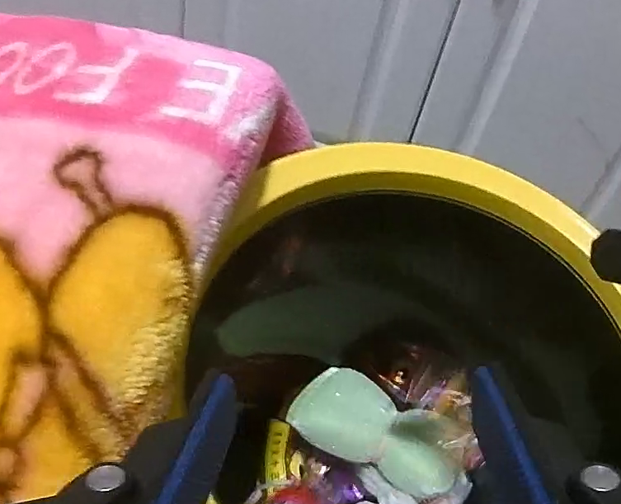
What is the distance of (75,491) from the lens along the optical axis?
72 millimetres

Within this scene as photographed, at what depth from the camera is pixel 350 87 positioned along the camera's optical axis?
0.726 m

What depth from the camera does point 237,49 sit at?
73.3 centimetres

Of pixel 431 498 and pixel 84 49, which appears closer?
pixel 84 49

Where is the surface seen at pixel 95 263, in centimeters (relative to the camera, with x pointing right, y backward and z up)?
(-6.9, -15.2, -0.3)

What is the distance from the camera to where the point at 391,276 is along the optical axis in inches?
13.48

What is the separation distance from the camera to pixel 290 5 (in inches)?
25.83

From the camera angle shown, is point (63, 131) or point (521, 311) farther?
point (521, 311)

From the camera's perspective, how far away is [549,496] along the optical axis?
0.067 m

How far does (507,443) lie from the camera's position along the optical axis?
84 mm

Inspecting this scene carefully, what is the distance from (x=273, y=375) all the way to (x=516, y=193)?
234 mm

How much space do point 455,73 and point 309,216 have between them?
48.2cm

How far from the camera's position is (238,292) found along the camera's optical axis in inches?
10.63

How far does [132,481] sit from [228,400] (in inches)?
1.44

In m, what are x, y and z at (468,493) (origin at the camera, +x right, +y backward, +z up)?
(0.127, -0.368, -0.198)

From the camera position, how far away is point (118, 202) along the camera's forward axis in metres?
0.170

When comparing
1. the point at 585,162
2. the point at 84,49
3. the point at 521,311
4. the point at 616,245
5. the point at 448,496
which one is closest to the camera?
the point at 616,245

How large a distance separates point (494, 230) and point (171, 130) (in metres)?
0.200

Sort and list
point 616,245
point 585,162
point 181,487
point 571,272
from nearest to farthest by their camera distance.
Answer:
point 181,487 → point 616,245 → point 571,272 → point 585,162

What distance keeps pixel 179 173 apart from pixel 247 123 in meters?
0.051

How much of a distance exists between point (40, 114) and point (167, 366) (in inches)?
5.08

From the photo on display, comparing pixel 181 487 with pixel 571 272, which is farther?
pixel 571 272

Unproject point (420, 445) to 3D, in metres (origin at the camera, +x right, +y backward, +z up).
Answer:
(0.079, -0.347, -0.141)
